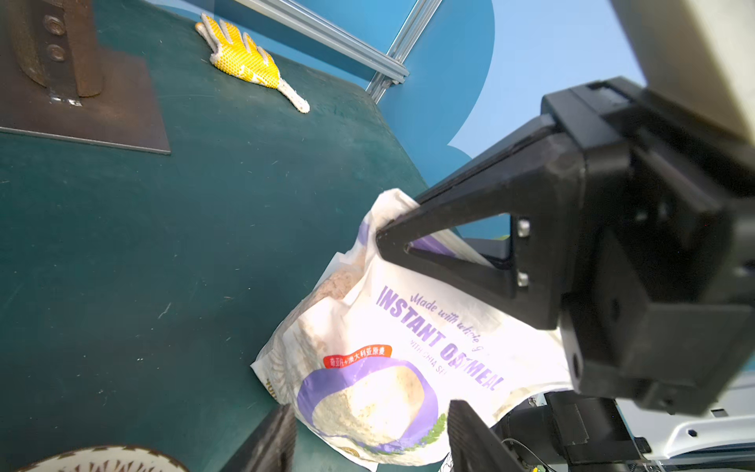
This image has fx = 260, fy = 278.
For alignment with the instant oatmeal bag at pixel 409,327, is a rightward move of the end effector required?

yes

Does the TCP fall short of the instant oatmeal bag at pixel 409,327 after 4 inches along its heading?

no

